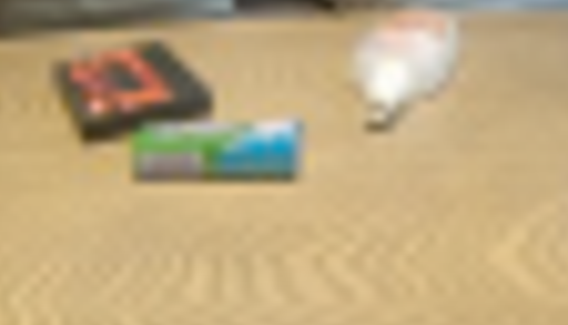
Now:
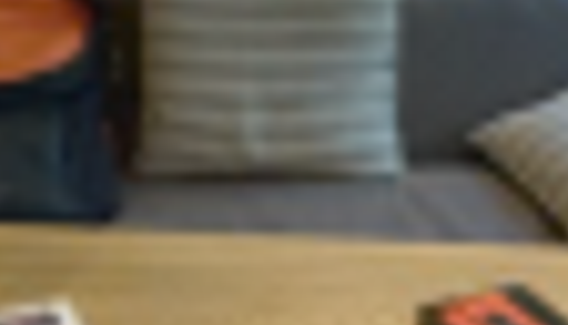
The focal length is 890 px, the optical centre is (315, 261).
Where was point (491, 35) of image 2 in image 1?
out of view
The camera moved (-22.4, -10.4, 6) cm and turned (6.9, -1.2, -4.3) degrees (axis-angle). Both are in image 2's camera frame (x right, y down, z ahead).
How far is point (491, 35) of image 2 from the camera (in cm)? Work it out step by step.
In image 1: out of view, so can't triangulate
Estimated depth ≈ 146.9 cm
